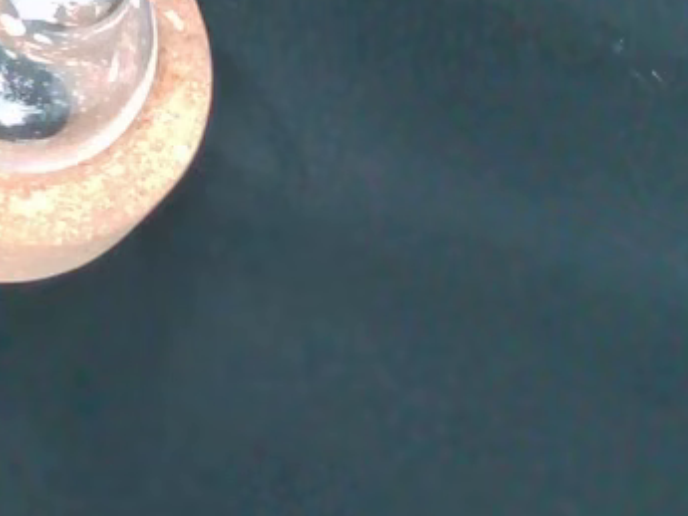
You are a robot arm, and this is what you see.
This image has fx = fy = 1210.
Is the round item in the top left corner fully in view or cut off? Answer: It is cut off by the edges of the photo.
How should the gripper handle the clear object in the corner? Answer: Gently, with a light grip
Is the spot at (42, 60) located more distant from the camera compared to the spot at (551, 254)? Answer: no
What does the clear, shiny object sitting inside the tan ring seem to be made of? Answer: Glass
